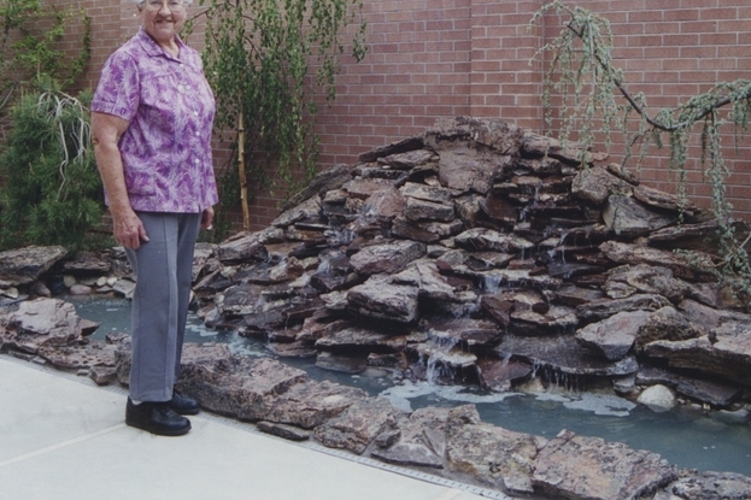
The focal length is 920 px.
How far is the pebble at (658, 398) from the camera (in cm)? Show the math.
Edges: (636, 400), (675, 400)
Real size ~ 19.8 cm
Apparent size = 675 - 636 = 39 px
Depth = focal length * real size / apparent size = 920 * 19.8 / 39 = 467.1 cm
